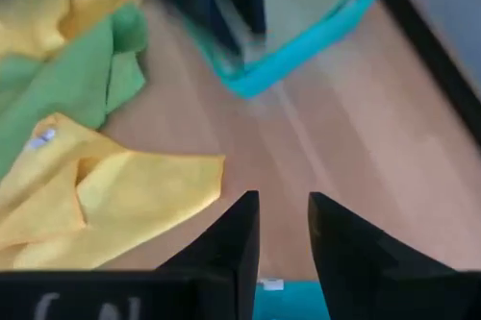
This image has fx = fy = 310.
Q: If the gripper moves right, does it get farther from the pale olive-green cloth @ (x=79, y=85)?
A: Yep.
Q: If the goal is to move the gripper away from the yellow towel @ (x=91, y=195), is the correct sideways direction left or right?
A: Right.
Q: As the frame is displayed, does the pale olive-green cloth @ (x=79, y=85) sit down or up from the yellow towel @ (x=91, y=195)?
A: Up.
